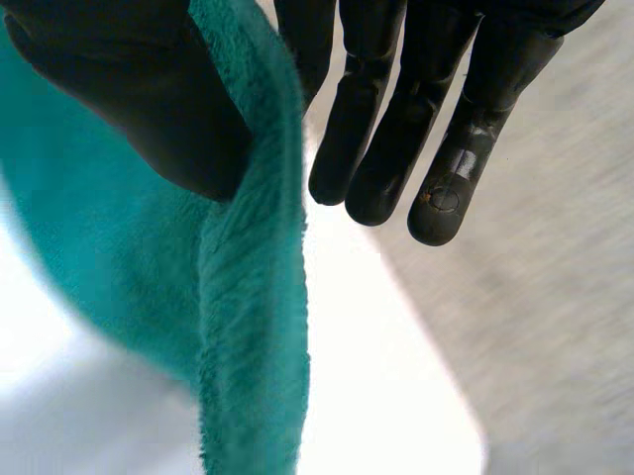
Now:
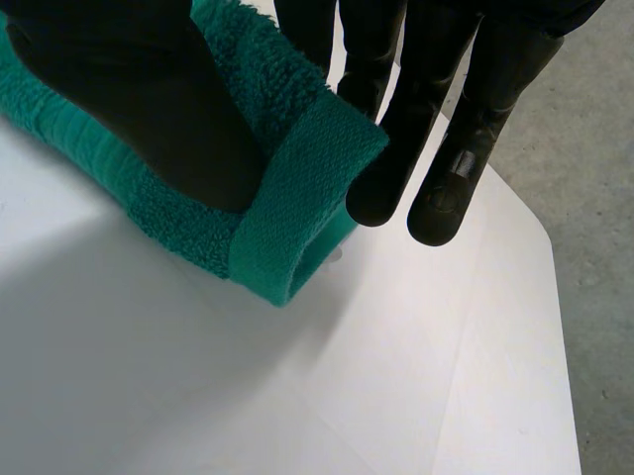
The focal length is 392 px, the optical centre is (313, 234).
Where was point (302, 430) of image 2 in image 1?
out of view
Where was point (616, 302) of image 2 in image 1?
out of view
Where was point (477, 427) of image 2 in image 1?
out of view
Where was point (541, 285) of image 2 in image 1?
out of view
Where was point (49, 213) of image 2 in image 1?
out of view
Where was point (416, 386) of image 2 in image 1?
out of view
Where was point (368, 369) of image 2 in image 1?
out of view
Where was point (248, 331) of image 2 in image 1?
out of view
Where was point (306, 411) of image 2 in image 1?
out of view
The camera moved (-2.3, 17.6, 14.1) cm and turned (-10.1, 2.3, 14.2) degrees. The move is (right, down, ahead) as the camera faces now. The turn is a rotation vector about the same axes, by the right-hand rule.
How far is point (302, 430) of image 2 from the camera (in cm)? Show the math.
Same point in image 1: out of view, so can't triangulate
Depth ≈ 15.1 cm
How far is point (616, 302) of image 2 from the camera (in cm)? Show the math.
Same point in image 1: out of view, so can't triangulate
Depth ≈ 60.0 cm
